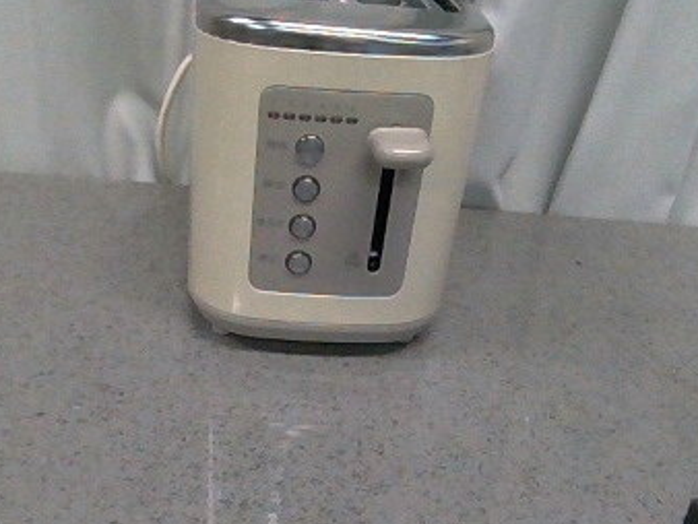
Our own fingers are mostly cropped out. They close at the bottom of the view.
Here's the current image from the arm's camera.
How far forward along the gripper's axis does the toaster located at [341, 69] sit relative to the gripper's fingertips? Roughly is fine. The toaster located at [341, 69]: 33 cm.
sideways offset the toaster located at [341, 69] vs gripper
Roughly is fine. Looks like 3 cm right.
